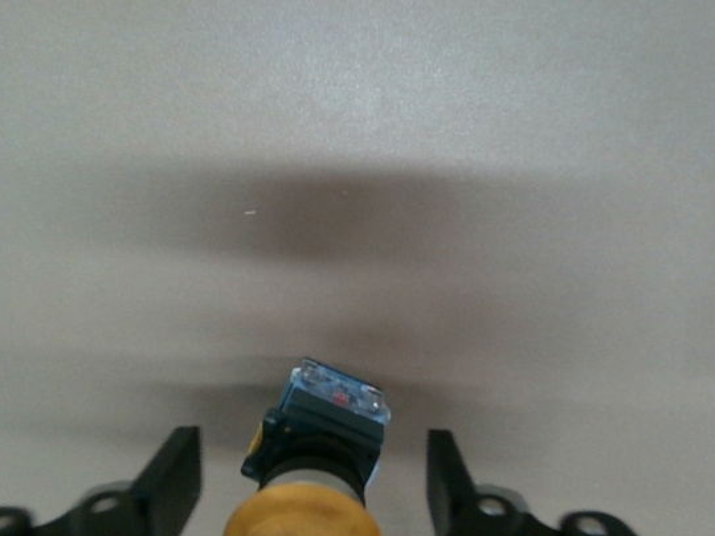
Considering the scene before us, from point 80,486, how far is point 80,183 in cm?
12.1

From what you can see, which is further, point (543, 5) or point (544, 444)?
point (544, 444)

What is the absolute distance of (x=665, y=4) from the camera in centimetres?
16.0

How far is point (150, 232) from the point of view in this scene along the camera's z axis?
17.9 cm

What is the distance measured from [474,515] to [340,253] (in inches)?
3.76

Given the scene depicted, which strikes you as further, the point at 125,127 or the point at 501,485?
the point at 501,485

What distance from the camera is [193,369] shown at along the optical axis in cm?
19.0

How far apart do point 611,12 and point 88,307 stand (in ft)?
0.668

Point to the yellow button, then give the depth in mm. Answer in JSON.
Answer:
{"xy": [307, 503], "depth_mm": 111}

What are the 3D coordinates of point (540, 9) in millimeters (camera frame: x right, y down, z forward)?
(58, -81, 161)

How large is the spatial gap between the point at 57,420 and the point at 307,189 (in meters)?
0.133

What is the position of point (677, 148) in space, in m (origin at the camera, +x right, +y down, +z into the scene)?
(0.106, -0.039, 0.169)

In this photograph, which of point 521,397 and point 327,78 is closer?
point 327,78

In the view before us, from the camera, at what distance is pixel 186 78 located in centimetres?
16.7

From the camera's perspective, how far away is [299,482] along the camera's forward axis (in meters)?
0.116

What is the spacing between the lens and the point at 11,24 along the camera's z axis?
16.5 cm

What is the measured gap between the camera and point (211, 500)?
0.662ft

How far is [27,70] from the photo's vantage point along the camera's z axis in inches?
6.60
